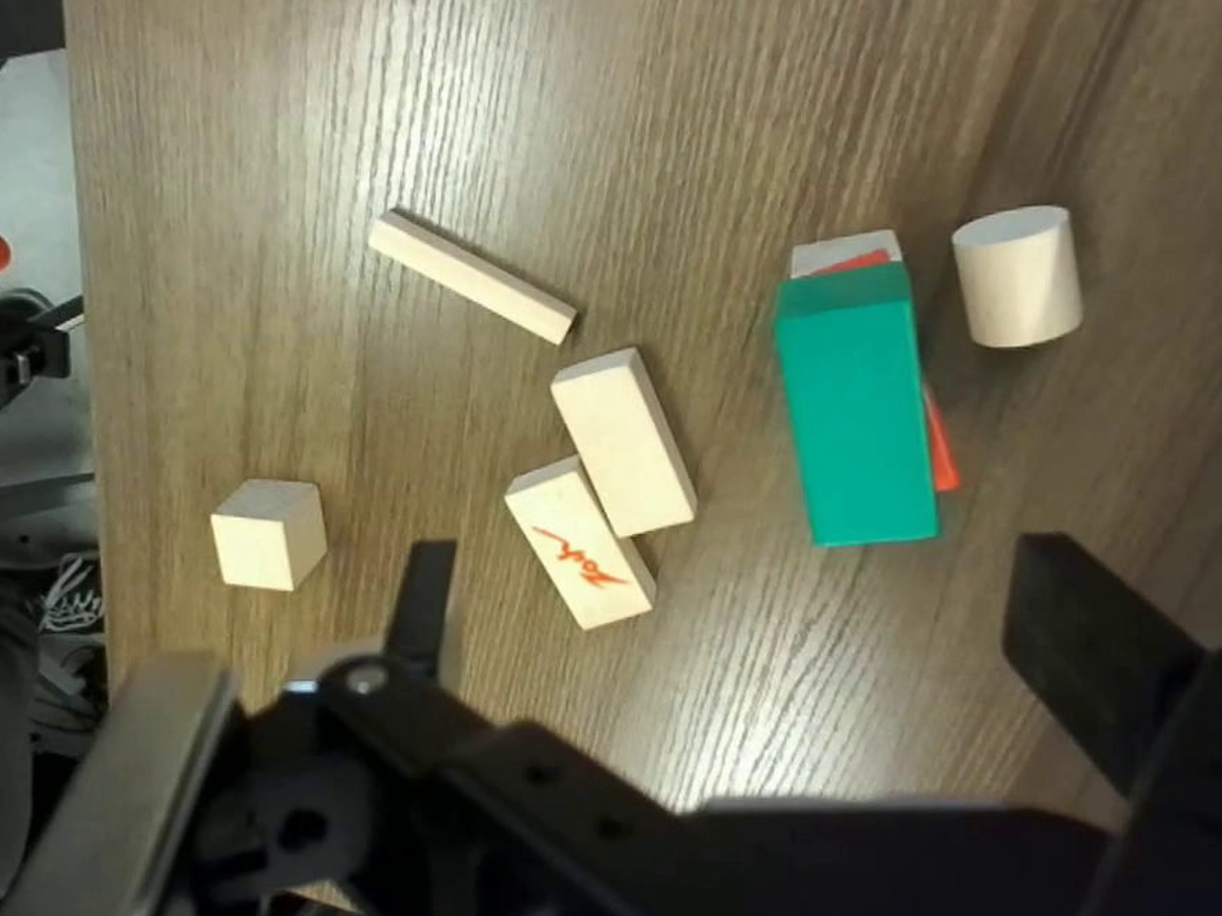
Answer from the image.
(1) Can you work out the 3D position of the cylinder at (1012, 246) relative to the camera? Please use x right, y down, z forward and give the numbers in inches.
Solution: (4.6, -2.2, 10.6)
